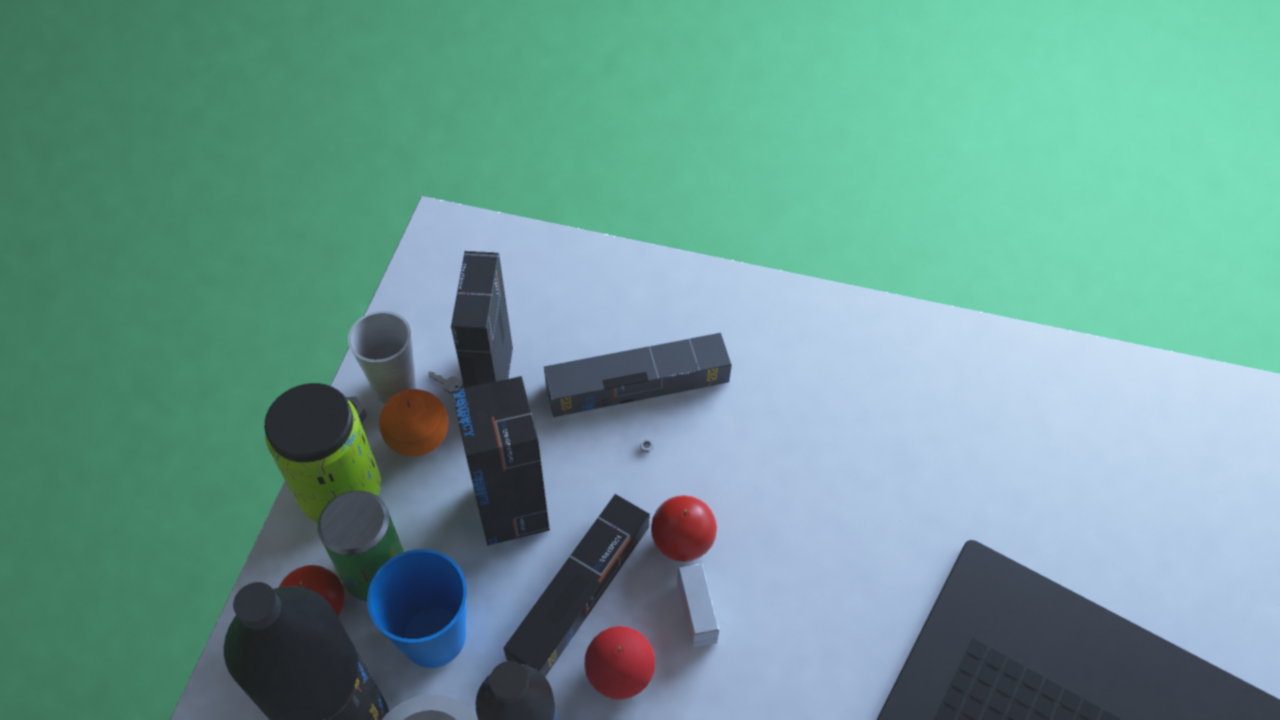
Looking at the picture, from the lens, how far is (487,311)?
1.14 meters

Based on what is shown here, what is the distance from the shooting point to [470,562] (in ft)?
3.86

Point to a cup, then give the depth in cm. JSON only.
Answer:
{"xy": [421, 606], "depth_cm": 113.8}

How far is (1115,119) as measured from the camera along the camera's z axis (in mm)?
2656

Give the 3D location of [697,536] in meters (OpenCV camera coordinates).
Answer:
(0.057, 0.174, 1.137)

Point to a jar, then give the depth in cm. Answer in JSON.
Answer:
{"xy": [319, 446], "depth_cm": 108.1}

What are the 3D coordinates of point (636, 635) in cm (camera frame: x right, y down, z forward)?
(-0.3, 25.8, 108.2)

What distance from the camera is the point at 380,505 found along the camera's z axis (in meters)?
1.08

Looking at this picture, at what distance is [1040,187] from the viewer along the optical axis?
2.54 meters

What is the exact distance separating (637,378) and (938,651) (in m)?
0.42

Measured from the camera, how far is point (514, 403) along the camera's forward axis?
1.06m

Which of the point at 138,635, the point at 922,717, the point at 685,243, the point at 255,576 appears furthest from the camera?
the point at 685,243

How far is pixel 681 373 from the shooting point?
1.26 m

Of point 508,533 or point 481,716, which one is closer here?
point 481,716

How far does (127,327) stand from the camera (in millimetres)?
2307

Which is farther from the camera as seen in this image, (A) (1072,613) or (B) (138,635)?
(B) (138,635)

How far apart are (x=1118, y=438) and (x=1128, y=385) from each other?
74 mm

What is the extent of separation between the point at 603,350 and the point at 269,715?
0.56 meters

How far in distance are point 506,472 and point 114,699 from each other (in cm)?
119.9
